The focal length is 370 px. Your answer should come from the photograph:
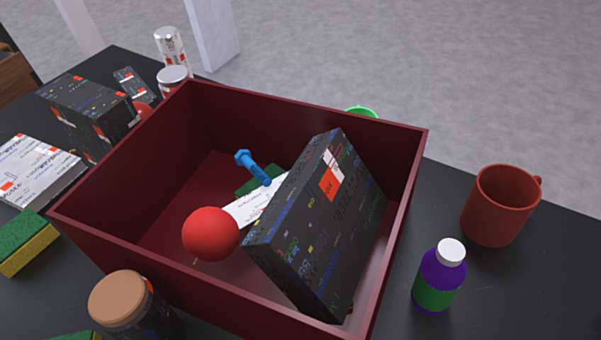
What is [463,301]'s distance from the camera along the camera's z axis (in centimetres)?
51.7

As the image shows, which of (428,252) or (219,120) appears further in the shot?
(219,120)

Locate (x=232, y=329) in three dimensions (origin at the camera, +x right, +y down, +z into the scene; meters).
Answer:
(-0.088, 0.208, 0.487)

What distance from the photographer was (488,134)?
1983 millimetres

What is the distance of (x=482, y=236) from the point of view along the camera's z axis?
0.56 m

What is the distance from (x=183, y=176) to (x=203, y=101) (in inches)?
5.63

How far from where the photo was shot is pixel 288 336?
1.324 ft

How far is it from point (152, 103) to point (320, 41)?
212.0 cm

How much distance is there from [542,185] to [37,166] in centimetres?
192.3

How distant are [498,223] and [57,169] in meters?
0.77

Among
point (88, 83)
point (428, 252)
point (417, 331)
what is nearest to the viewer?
point (428, 252)

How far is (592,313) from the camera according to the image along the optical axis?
0.49 m

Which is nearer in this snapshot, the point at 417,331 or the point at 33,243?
the point at 417,331

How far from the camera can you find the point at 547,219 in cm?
59.3

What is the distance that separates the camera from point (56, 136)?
2.679ft

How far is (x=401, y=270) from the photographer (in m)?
0.55

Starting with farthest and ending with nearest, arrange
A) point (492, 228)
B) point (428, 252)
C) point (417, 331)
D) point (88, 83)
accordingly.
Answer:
point (88, 83), point (492, 228), point (417, 331), point (428, 252)

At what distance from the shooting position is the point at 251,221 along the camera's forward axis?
535mm

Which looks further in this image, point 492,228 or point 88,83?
point 88,83

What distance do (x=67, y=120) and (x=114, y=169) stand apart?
0.14 metres

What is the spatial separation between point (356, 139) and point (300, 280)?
23.8 cm

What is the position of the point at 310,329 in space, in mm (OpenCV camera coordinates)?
(10, 150, 352)

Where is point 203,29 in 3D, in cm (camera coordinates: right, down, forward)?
(-61.0, -88.0, 233.6)
